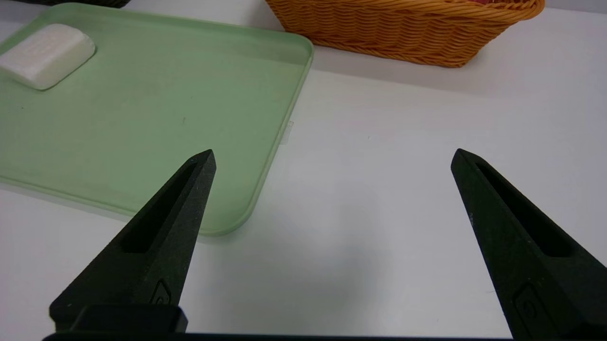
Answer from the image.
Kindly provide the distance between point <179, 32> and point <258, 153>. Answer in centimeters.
About 22.9 cm, straight-line.
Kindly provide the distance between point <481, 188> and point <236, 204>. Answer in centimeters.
About 20.4 cm, straight-line.
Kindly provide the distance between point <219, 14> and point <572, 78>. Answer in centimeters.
About 44.3 cm, straight-line.
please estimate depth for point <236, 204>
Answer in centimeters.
Its depth is about 26.3 cm.
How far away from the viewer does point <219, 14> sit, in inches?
Roughly 16.8 in.
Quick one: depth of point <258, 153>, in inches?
11.5 in, roughly.
